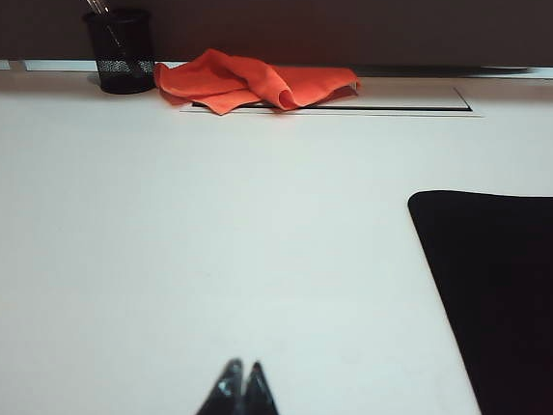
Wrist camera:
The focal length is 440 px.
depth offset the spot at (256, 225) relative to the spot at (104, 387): 12.2 cm
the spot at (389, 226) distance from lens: 37.0 cm
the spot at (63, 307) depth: 30.2 cm
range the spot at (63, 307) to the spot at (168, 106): 35.9 cm
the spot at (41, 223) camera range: 38.1 cm
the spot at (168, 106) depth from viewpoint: 59.7 cm
